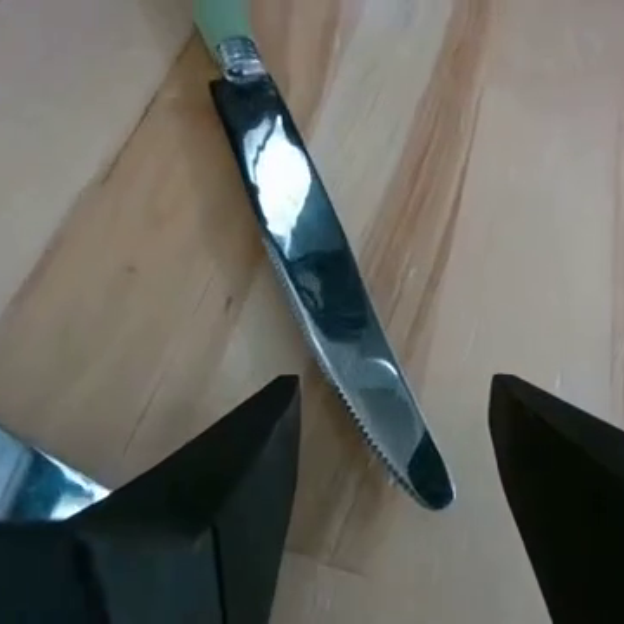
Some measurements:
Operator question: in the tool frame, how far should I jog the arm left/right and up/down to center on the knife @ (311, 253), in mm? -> It's 20 millimeters to the left and 25 millimeters up in the gripper's frame.
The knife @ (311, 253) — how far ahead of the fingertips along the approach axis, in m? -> About 0.022 meters, forward only.
